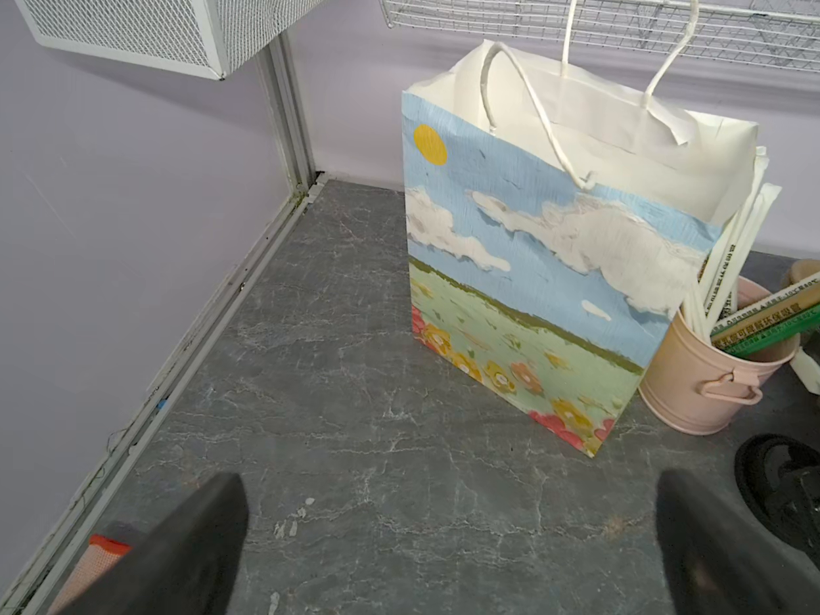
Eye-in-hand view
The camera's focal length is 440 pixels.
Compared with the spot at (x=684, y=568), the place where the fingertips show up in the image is higher.
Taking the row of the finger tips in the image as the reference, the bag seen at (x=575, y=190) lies above it.
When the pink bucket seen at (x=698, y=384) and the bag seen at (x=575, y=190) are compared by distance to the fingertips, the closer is the bag.
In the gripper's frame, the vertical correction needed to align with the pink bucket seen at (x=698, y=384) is 17.9 cm down.
